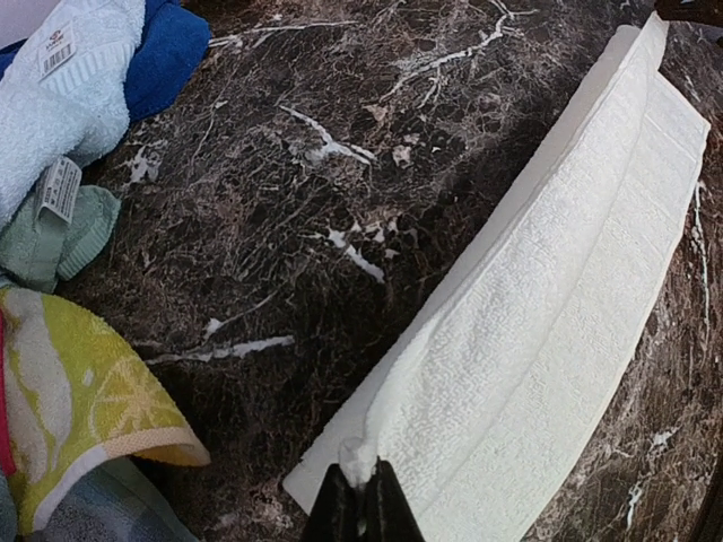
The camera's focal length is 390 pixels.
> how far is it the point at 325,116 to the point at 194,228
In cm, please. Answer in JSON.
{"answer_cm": 10.4}
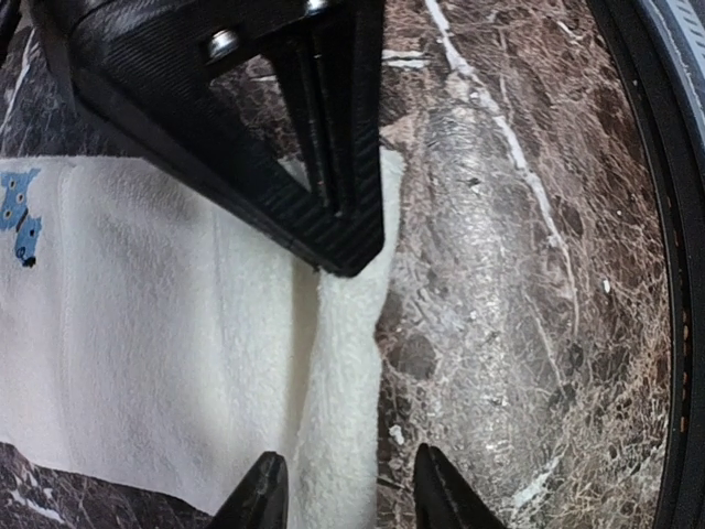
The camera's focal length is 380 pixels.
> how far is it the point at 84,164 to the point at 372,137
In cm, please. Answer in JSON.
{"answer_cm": 13.0}
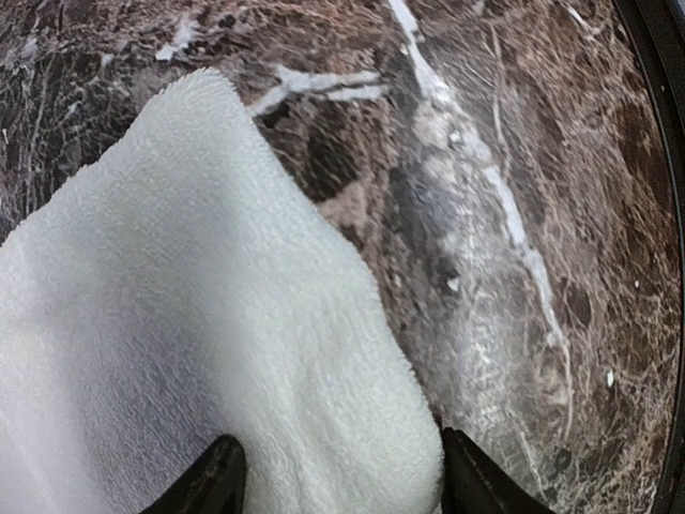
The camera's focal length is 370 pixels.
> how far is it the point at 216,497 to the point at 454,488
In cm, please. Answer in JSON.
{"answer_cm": 6.2}
